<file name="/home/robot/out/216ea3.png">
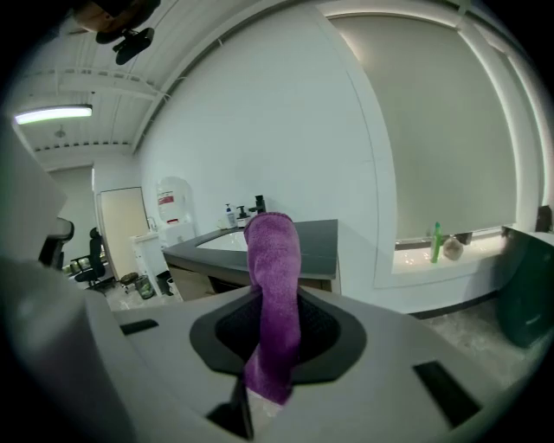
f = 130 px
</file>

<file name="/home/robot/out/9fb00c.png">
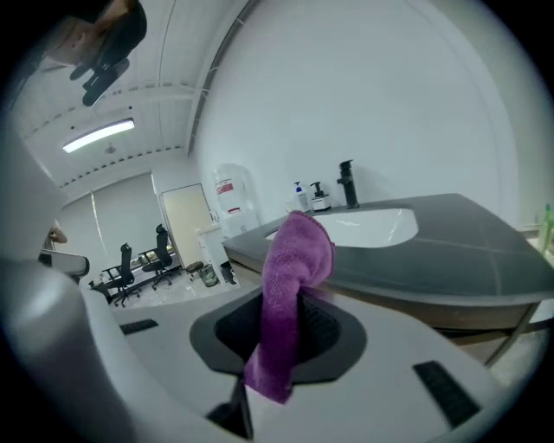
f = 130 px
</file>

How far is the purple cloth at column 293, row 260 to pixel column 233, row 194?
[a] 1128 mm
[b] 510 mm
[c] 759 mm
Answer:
[a]
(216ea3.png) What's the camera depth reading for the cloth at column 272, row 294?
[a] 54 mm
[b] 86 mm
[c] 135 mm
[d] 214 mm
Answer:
[b]
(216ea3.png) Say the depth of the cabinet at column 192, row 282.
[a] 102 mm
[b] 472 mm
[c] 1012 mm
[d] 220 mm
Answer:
[b]
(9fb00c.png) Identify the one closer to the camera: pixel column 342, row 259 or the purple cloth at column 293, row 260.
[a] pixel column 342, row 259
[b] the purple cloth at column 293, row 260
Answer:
[b]
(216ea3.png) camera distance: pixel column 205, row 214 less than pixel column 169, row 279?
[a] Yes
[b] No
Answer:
[a]
